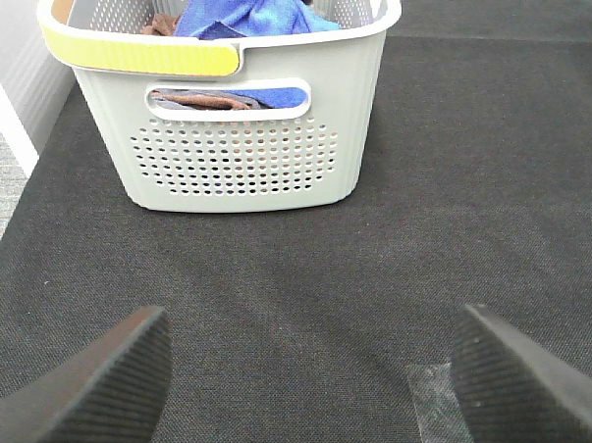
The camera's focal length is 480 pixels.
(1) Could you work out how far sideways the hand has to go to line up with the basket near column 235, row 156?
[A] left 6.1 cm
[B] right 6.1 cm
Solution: A
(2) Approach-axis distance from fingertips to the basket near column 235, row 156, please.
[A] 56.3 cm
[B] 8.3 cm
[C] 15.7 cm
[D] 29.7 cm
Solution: D
